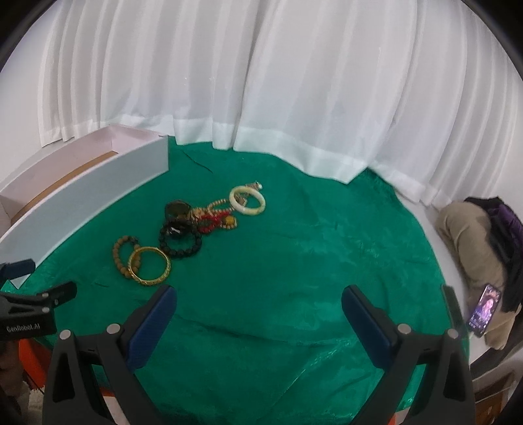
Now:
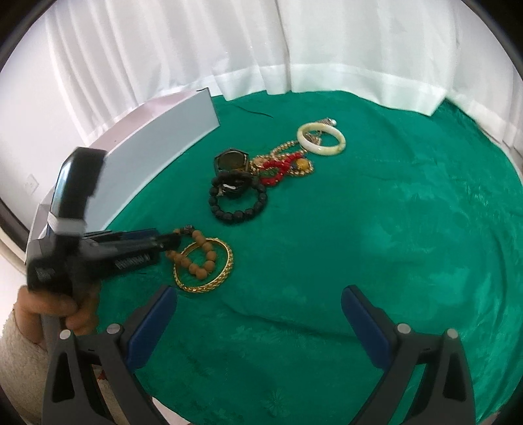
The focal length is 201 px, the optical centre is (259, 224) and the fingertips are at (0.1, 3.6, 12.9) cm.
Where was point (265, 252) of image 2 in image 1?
[199, 281]
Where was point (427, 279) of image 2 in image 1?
[312, 305]
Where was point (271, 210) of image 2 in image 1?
[204, 252]
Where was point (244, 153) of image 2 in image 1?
[188, 205]
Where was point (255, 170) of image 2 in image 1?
[194, 219]
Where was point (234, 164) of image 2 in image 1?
[179, 212]
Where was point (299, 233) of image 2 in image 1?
[222, 270]
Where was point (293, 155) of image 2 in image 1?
[223, 211]
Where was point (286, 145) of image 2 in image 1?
[220, 202]
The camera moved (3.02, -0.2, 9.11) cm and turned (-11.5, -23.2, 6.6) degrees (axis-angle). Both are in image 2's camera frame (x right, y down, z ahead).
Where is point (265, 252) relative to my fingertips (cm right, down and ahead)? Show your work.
In image 1: (199, 281)
Lens distortion: too large to triangulate
Estimated depth: about 19.4 cm
Right of the camera = (x - centre x) * depth / focal length = (265 - 259) * 19.4 / 201 = 0.6 cm
Down from the camera = (y - centre y) * depth / focal length = (252 - 224) * 19.4 / 201 = 2.7 cm
From the fingertips = (right, down, depth) - fingertips = (0.6, 2.7, 19.4) - (0.1, 3.6, 12.9) = (0.5, -0.9, 6.5) cm
Is that point where the fingertips would close? no
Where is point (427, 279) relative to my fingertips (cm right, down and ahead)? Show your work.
In image 1: (312, 305)
Lens distortion: too large to triangulate
Estimated depth: about 13.5 cm
Right of the camera: about 16.0 cm
Down from the camera: about 5.1 cm
From the fingertips = (right, down, depth) - fingertips = (16.0, 5.1, 13.5) - (0.1, 3.6, 12.9) = (15.9, 1.5, 0.6) cm
Is that point where the fingertips would close? no
